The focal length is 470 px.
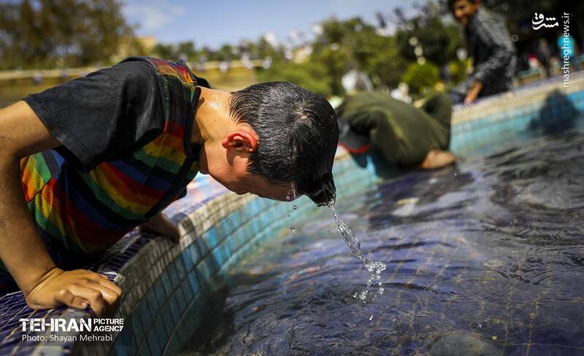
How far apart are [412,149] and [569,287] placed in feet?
11.2

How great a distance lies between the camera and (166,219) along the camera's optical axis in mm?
2469

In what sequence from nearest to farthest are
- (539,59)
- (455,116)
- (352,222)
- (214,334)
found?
(214,334)
(352,222)
(455,116)
(539,59)

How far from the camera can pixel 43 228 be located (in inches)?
68.9

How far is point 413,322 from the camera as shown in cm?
176

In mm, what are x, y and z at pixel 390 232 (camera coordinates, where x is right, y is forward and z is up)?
(657, 3143, -361)

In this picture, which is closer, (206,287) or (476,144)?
(206,287)

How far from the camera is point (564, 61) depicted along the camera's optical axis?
6.93m

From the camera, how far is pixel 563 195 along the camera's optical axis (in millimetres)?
2865

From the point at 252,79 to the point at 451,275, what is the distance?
1017 inches

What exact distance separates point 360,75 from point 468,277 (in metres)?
20.7

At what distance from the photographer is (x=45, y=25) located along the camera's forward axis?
2122 cm

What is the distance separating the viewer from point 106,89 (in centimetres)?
140

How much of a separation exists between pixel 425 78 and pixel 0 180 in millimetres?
22778

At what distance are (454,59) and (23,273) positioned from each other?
33.7 m

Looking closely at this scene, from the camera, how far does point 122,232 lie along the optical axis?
6.32ft

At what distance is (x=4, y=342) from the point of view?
3.92ft

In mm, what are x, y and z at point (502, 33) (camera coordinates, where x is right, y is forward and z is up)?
(3063, 6879, 2107)

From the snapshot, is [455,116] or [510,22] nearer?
[455,116]

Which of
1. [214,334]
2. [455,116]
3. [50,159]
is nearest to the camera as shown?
[50,159]

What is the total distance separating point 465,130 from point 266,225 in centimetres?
407

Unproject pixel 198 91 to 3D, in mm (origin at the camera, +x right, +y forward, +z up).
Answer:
(-339, 1708, 312)

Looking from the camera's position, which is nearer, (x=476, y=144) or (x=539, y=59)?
(x=476, y=144)
